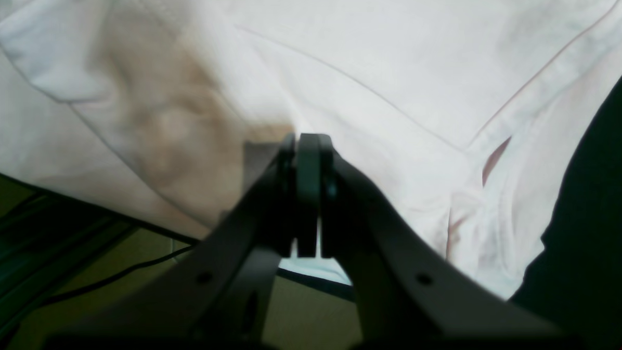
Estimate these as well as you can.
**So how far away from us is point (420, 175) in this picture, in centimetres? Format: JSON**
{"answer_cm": 15.5}

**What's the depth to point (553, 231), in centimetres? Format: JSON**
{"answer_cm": 17.4}

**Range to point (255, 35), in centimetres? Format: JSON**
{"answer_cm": 14.1}

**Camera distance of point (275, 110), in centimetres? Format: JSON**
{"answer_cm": 14.6}

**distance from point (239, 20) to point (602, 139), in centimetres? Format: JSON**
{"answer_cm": 20.5}

